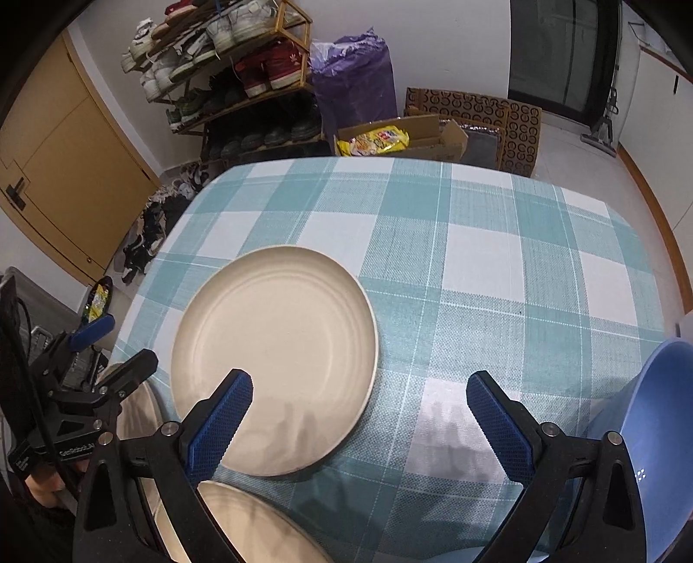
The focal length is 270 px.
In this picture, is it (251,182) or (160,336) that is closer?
(160,336)

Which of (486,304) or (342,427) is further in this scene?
(486,304)

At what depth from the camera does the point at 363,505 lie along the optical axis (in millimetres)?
152

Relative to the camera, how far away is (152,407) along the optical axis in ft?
0.603

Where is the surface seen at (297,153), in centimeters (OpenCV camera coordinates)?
(-23.1, -54.9, 86.6)

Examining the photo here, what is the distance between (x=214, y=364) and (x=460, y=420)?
21.7 centimetres

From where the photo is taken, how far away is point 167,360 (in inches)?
9.34

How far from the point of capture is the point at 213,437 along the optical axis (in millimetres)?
72

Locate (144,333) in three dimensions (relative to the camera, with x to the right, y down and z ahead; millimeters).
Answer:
(-280, 44, 262)

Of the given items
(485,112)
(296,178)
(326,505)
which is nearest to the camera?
(326,505)

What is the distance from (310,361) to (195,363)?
11.9 cm

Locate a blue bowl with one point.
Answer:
(650, 425)

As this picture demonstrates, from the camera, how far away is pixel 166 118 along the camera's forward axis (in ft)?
3.249

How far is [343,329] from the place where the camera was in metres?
0.207

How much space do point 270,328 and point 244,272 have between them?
0.213ft

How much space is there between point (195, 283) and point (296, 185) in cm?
17.9

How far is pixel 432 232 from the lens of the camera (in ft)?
0.811

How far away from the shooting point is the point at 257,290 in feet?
0.786
